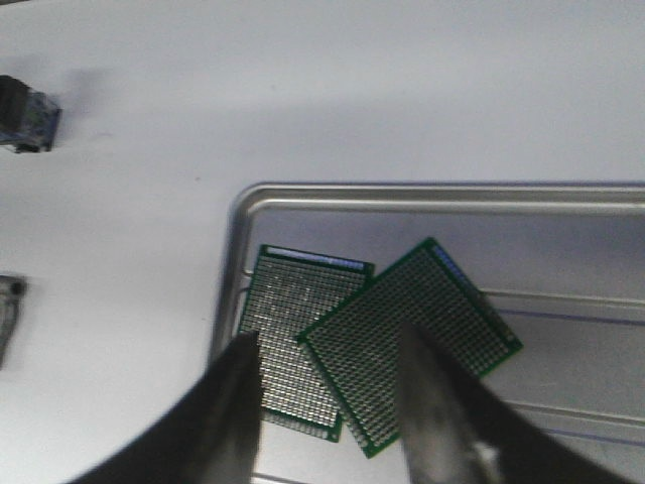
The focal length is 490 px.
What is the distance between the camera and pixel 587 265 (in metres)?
0.210

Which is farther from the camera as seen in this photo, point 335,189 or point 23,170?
point 23,170

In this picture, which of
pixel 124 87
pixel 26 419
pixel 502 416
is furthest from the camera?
pixel 124 87

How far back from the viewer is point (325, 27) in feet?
0.973

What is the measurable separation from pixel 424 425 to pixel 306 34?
25.9 centimetres

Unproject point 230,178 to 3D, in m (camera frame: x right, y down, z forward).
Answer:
(-0.050, -0.029, 0.280)

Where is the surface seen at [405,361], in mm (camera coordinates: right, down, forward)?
(18, 27, 104)

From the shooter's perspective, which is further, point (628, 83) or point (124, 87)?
point (124, 87)

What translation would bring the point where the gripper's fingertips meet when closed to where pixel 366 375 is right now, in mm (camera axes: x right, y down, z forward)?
(18, 32, 104)

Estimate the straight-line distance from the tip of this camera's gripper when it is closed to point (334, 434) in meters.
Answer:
0.115

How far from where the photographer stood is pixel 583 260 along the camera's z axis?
0.211 m

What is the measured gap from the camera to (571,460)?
6.5cm

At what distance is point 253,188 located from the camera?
0.261m

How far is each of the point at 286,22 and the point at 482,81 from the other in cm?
12.6

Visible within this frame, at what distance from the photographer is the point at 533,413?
19.8cm

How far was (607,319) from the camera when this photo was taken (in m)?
0.201

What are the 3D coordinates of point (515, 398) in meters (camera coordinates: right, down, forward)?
(0.079, 0.068, 0.202)

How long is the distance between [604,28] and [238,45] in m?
0.202

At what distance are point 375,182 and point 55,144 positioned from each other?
0.216 m

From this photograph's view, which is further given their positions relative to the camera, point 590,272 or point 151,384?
point 151,384

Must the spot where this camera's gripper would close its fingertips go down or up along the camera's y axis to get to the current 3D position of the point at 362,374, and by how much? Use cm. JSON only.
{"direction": "down", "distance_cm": 3.2}

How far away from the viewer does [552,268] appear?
0.214 metres

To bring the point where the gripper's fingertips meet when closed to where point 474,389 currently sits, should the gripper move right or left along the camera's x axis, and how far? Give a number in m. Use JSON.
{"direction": "right", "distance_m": 0.023}

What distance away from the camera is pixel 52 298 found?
0.941 feet

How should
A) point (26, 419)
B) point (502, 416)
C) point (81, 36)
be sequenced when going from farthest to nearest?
point (81, 36) > point (26, 419) > point (502, 416)

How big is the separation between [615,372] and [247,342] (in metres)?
0.161

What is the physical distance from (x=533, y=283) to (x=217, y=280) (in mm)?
153
